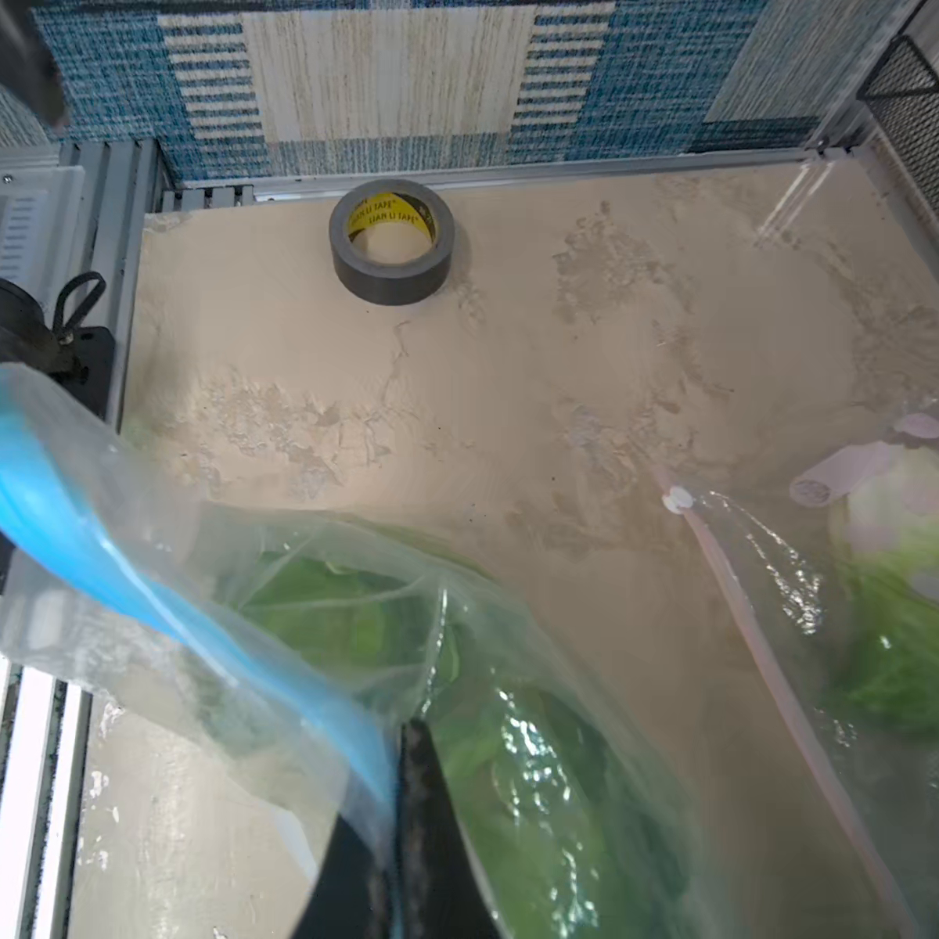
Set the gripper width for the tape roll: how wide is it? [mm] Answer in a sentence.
The real width of the tape roll is roughly 103 mm.

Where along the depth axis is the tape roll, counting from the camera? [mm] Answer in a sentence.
The z-distance from the camera to the tape roll is 471 mm.

